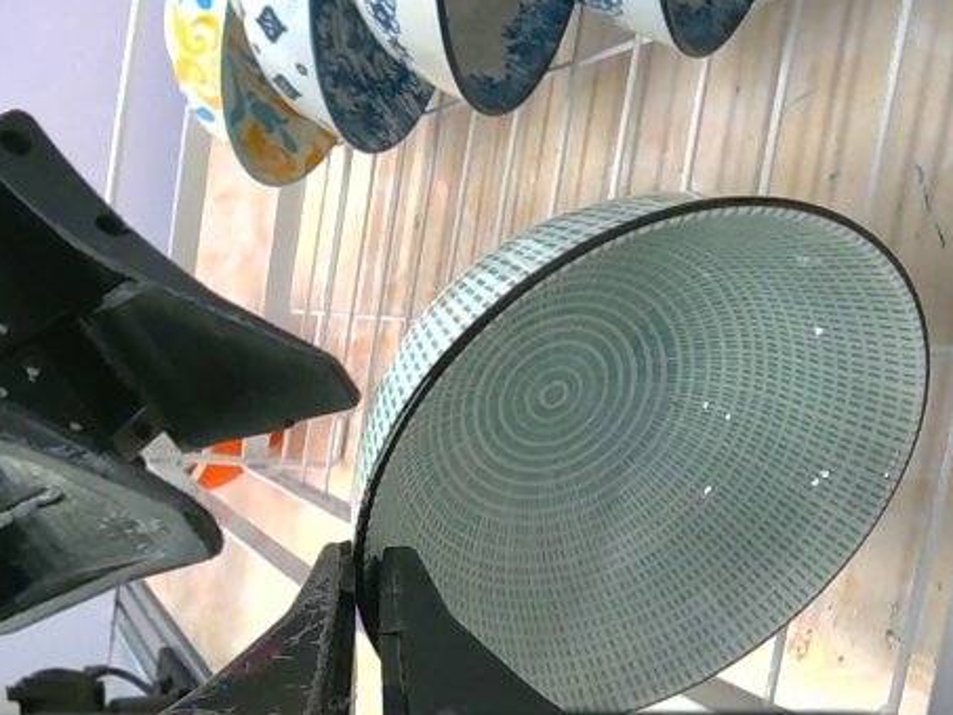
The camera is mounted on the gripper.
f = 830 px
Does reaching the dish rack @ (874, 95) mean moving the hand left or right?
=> From what I can see, right.
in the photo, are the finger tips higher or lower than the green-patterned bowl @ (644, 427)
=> In the photo, the finger tips appear lower than the green-patterned bowl @ (644, 427).
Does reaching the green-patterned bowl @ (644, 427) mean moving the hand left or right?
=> From what I can see, right.
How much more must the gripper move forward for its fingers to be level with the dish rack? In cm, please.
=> 13.4 centimetres ahead.
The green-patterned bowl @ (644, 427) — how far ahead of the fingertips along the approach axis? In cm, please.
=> Around 3.6 centimetres forward.
